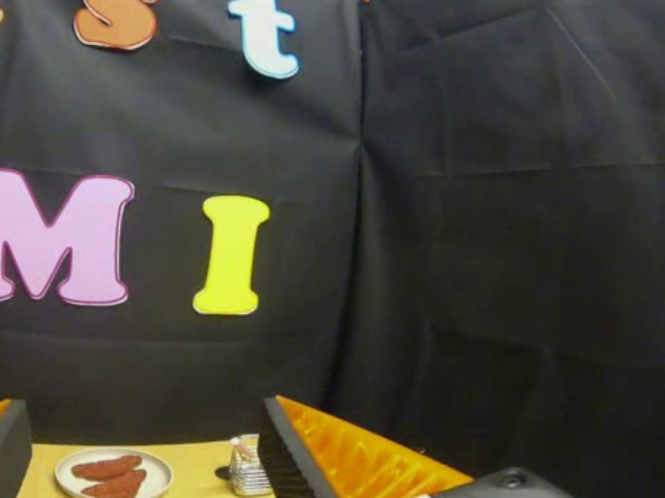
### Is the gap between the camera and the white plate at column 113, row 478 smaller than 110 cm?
yes

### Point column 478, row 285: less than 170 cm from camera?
yes

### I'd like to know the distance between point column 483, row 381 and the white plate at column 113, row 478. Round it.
about 70 cm

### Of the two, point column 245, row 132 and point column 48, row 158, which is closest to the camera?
point column 48, row 158

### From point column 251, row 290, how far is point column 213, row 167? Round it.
about 32 cm

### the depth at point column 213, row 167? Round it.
about 99 cm

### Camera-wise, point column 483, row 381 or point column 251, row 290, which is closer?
point column 483, row 381

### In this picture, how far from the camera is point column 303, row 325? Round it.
about 112 cm

